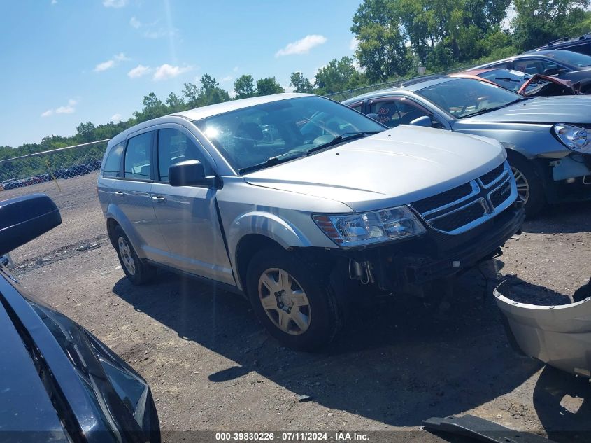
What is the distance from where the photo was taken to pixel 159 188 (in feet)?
15.9

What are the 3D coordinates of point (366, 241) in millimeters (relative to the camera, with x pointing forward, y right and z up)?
(3154, 435, -124)

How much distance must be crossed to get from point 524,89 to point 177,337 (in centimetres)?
585

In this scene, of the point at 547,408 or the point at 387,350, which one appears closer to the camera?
the point at 547,408

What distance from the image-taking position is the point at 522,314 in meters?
2.55

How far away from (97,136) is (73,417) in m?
62.2

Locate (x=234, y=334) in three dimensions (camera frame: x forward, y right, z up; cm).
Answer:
(443, -52, -97)

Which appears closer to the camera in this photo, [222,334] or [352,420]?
[352,420]

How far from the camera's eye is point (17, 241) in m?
2.46

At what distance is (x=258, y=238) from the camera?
378cm

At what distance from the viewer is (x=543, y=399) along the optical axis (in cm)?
285

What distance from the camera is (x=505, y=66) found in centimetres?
1200

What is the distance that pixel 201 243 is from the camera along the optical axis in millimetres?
4375

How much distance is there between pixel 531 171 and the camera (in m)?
5.42

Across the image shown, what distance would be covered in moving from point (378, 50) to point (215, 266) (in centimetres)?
7347

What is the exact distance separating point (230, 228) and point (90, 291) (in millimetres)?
3577

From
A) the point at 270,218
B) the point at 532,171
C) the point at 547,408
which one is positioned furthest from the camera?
the point at 532,171

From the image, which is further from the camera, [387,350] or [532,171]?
[532,171]

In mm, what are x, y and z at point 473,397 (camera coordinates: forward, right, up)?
(2986, 1025, -1017)

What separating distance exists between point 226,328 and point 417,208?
218cm

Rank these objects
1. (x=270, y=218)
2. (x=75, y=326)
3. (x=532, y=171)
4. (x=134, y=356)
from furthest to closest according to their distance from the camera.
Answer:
(x=532, y=171)
(x=134, y=356)
(x=270, y=218)
(x=75, y=326)

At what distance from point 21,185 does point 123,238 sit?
14.0 m

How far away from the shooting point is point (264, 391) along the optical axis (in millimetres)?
3475
